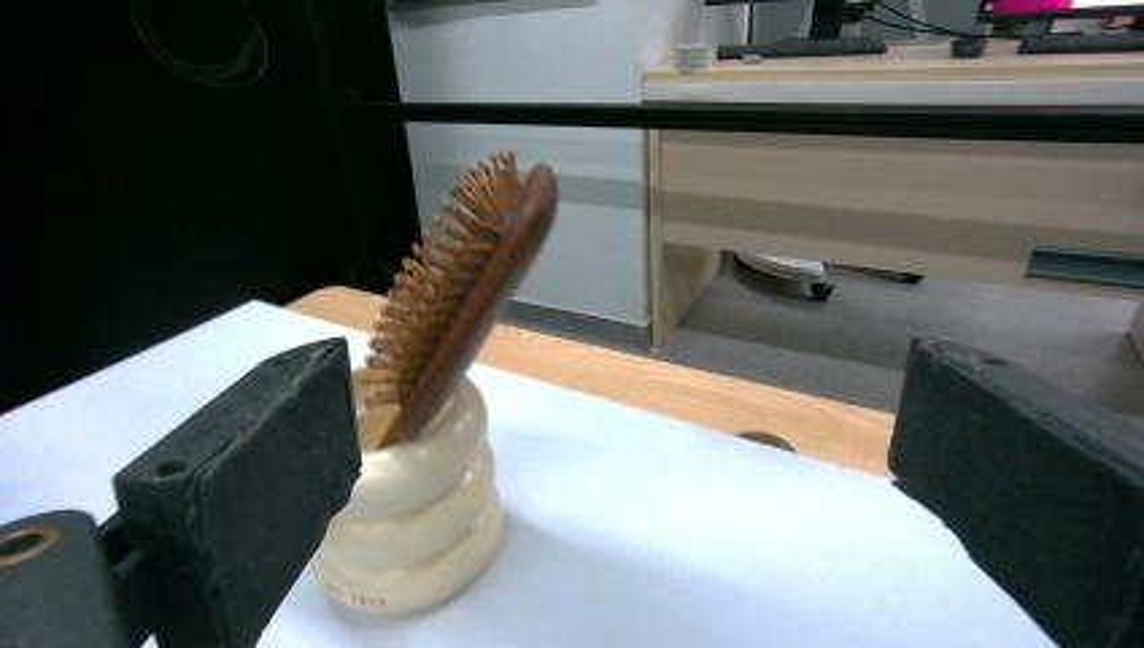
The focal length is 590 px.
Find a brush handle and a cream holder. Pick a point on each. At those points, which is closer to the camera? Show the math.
Brush handle: at (535, 209), depth ≈ 21.0 cm
Cream holder: at (406, 549), depth ≈ 26.7 cm
Depths: 21.0 < 26.7
Closer: brush handle
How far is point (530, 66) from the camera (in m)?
1.426
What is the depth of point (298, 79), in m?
1.455
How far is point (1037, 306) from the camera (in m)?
1.698
